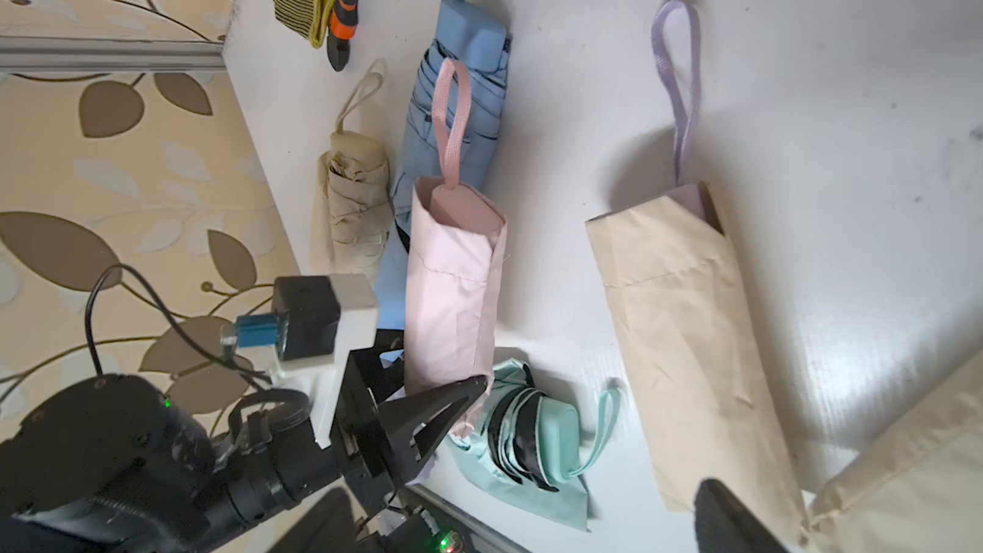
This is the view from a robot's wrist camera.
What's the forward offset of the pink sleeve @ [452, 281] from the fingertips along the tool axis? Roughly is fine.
6 inches

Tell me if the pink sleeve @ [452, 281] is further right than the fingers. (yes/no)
No

